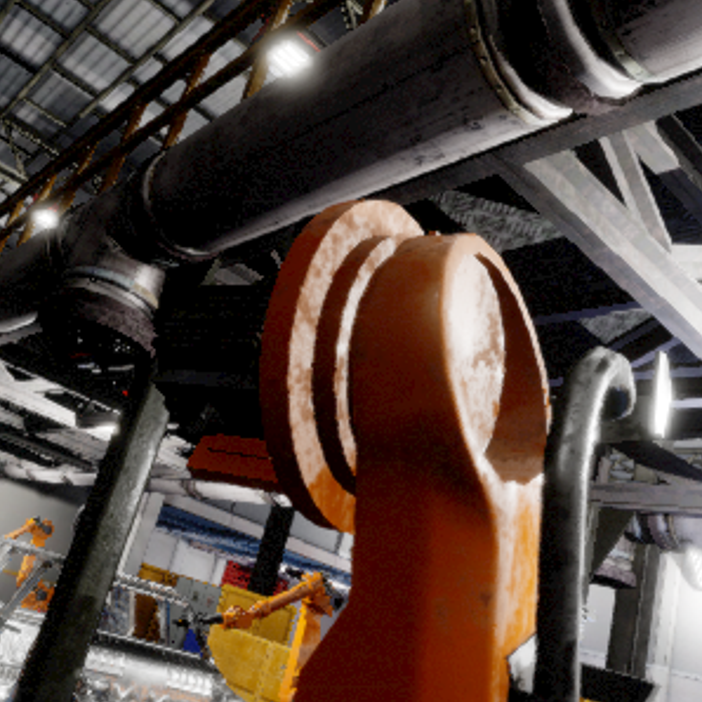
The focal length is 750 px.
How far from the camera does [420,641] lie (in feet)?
2.50

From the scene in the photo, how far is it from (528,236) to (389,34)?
7.85 feet

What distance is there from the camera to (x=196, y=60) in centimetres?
534

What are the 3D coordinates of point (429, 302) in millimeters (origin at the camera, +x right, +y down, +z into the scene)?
(72, -46, 747)

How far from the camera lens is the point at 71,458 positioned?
1336 cm

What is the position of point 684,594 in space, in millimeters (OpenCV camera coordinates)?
(11275, 8442, 27079)

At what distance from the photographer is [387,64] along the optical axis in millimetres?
2151

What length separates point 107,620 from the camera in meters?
8.62

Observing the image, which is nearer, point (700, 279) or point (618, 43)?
point (618, 43)

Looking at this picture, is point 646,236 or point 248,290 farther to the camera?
point 646,236

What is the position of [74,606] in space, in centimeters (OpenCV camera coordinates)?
(-126, 116, 327)

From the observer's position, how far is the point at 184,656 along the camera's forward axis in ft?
21.9

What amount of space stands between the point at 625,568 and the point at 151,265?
4.60 meters

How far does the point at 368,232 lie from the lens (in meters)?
0.89

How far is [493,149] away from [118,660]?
532 cm

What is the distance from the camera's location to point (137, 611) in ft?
58.7

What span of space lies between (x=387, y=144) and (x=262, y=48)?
2527mm

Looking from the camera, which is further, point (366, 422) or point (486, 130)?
point (486, 130)

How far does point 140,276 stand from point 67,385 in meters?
4.37

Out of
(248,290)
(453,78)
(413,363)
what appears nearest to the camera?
(413,363)

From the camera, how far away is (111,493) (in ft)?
11.3

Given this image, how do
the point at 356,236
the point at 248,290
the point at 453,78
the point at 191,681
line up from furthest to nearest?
the point at 191,681, the point at 453,78, the point at 248,290, the point at 356,236

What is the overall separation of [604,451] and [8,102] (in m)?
12.3
